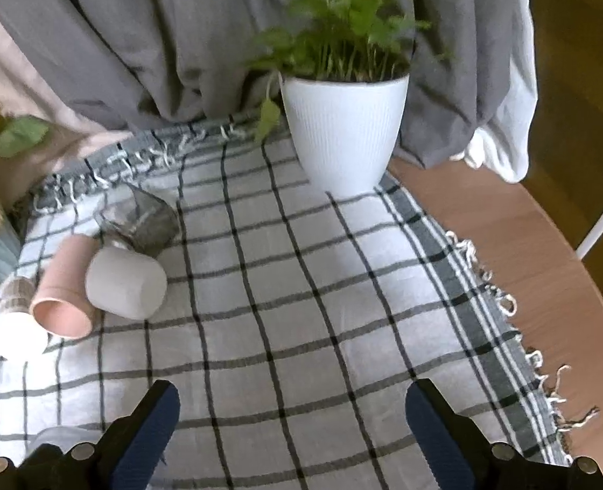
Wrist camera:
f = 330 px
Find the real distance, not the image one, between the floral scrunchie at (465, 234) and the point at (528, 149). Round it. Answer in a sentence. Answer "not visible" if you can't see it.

not visible

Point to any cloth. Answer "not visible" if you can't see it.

(287, 312)

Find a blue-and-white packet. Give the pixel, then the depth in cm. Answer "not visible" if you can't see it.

not visible

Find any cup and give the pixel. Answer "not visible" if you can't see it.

(60, 438)

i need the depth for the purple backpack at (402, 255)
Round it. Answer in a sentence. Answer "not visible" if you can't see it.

not visible

